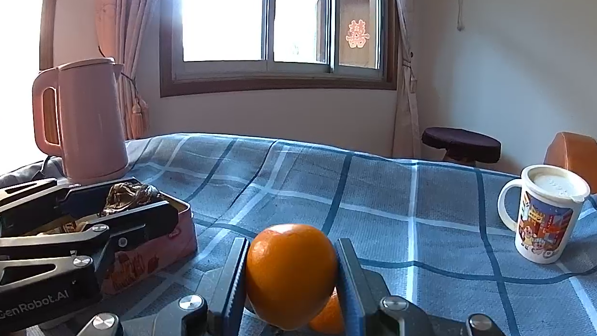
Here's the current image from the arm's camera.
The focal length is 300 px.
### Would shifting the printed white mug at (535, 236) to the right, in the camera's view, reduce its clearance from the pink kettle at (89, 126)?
no

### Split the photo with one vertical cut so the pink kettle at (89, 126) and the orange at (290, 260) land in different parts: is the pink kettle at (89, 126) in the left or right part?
left

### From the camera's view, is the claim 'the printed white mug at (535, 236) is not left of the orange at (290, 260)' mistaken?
no

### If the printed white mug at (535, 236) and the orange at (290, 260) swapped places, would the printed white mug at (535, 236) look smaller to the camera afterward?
no

